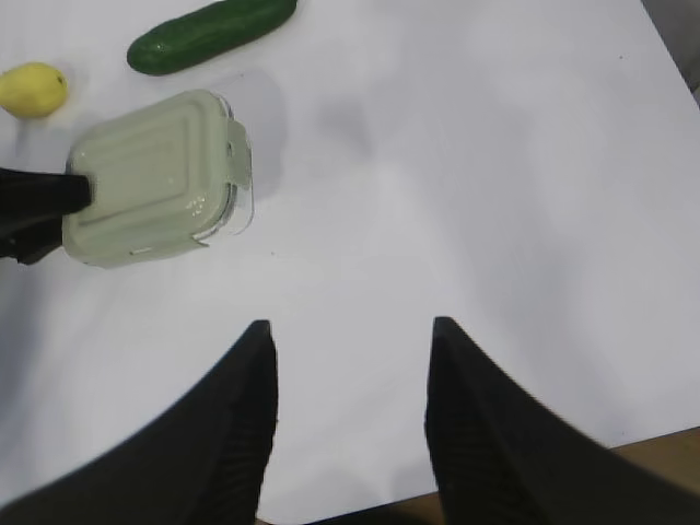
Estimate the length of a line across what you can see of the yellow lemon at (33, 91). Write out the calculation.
Physical span ≈ 5.4 cm
Opposite edges: (33, 62), (33, 117)
Span in pixels = 117 - 62 = 55 px
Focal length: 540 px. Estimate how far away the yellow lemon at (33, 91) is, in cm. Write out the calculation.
Distance = focal length × physical span / span in pixels = 540 × 5.4 / 55 = 53.0 cm
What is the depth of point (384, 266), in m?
0.447
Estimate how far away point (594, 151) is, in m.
0.446
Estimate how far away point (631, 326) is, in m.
0.401
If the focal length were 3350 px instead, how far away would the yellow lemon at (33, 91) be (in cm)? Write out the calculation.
Distance = focal length × physical span / span in pixels = 3350 × 5.4 / 55 = 328.9 cm
